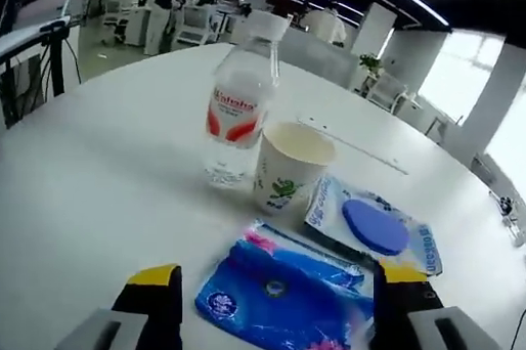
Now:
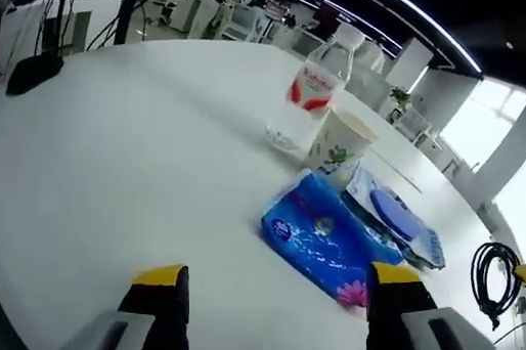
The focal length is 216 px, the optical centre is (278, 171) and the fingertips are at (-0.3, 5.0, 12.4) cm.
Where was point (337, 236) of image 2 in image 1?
[292, 295]
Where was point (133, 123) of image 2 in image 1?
[64, 207]
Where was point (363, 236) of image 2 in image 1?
[325, 287]
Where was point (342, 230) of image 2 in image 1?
[297, 287]
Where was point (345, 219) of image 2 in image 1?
[297, 274]
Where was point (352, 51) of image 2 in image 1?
[275, 48]
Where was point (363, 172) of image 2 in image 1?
[331, 183]
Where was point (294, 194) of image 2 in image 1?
[230, 261]
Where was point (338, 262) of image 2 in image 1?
[297, 326]
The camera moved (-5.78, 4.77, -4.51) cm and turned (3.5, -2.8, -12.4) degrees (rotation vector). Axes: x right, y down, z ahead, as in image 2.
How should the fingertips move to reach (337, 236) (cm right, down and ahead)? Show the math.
Same point in image 1: (292, 295)
Lens distortion: too large to triangulate
Depth ≈ 18.7 cm
Right of the camera ≈ 5.4 cm
Down from the camera ≈ 6.0 cm
Offset = (right, down, depth) − fingertips = (5.4, 6.0, 18.7) − (-0.3, 5.0, 12.4) = (5.7, 1.0, 6.3) cm
If I closed now, would that point be between the fingertips? no
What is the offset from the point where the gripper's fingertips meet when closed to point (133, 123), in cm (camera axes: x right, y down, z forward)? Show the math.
Same point in image 1: (64, 207)
Lens distortion: too large to triangulate
Depth ≈ 18.5 cm
Right of the camera ≈ -15.2 cm
Down from the camera ≈ -5.1 cm
Offset = (right, down, depth) − fingertips = (-15.2, -5.1, 18.5) − (-0.3, 5.0, 12.4) = (-14.9, -10.1, 6.1) cm
If I closed now, would that point be between the fingertips? no
